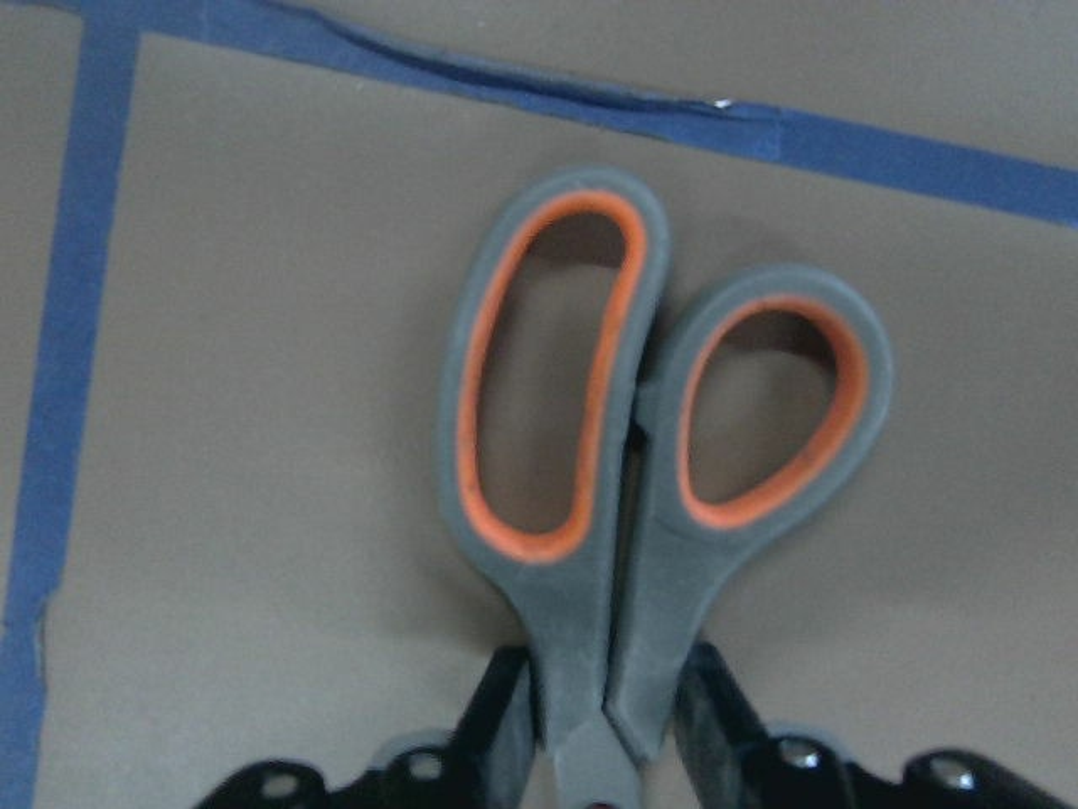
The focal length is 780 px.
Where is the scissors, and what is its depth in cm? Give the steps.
Pixel: (603, 683)
Edge pixels: (443, 376), (737, 567)
Size in the image = √((737 − 443)² + (567 − 376)²) = 351 px
Physical size ≈ 6.3 cm
Depth = focal length × physical size ÷ size in the image = 780 × 6.3 ÷ 351 = 14.0 cm
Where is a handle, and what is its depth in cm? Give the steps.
Pixel: (556, 573)
Edge pixels: (439, 435), (620, 462)
Size in the image = √((620 − 439)² + (462 − 435)²) = 183 px
Physical size ≈ 3.3 cm
Depth = focal length × physical size ÷ size in the image = 780 × 3.3 ÷ 183 = 14.1 cm
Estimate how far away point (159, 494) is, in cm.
14.5
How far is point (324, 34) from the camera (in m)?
0.14
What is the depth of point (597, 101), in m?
0.14
